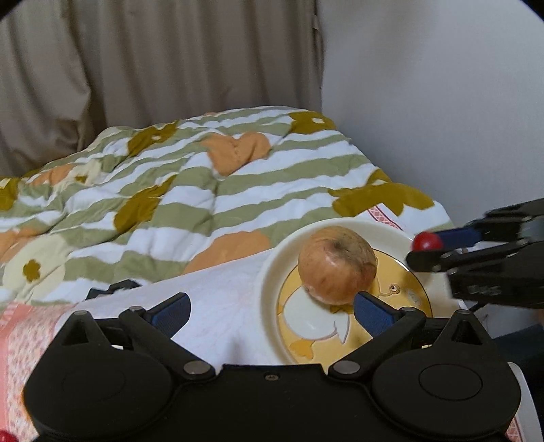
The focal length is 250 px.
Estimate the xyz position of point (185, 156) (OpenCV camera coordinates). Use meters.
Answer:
(-0.280, -0.263, 0.758)

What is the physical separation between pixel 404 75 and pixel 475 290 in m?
0.80

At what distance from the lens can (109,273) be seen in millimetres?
481

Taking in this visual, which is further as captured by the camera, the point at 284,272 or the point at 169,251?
the point at 169,251

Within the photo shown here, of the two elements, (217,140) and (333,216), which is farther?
(217,140)

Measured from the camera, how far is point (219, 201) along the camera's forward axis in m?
0.65

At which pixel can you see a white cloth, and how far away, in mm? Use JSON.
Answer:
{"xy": [217, 306], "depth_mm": 245}

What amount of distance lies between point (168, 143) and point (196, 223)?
491 mm

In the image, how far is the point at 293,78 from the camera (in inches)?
45.18

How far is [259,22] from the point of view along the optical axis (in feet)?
2.89

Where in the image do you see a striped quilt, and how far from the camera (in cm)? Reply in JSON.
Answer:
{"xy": [190, 190], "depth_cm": 60.3}

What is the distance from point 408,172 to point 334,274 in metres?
0.76

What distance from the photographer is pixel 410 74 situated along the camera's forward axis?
1.912ft

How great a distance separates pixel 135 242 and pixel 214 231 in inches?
7.20

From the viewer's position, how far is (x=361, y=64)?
30.23 inches

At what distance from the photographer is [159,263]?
480mm

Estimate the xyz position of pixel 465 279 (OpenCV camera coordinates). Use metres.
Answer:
(0.123, 0.027, 0.125)

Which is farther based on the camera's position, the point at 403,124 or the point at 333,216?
the point at 403,124

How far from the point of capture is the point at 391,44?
585mm
